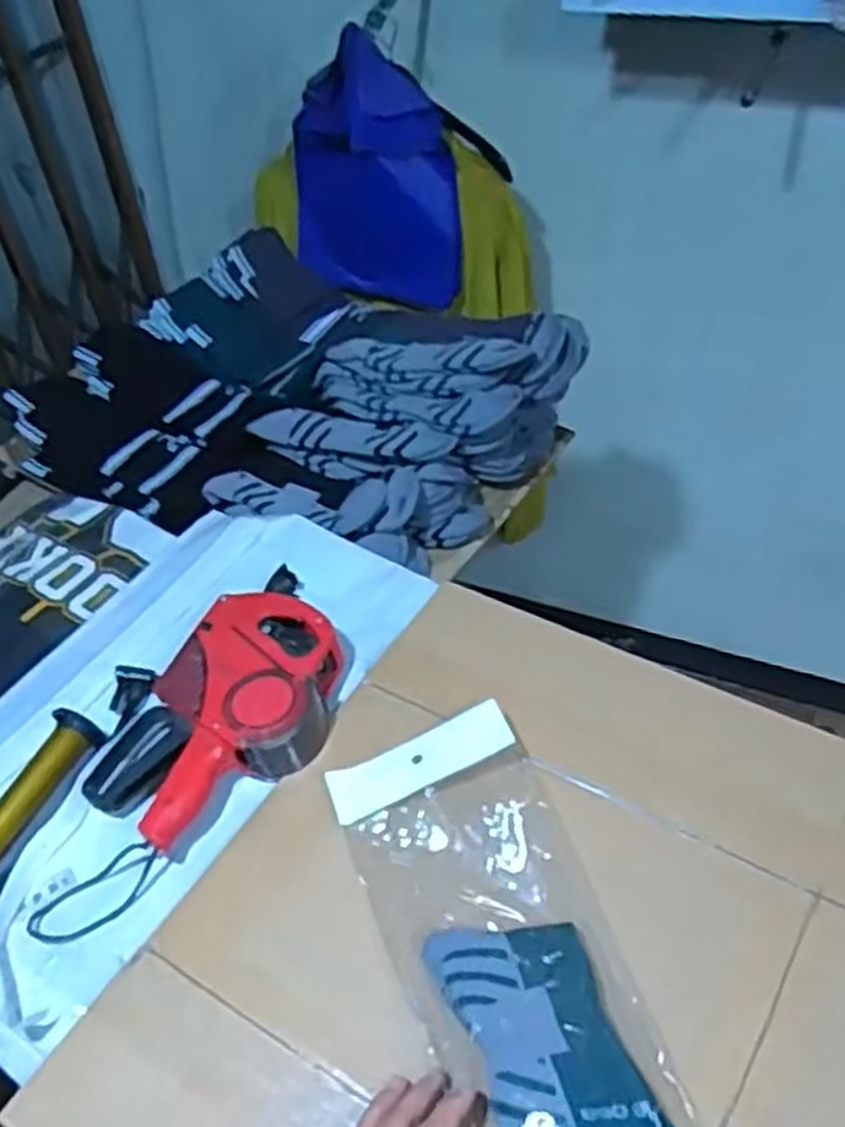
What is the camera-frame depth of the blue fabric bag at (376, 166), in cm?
127.0
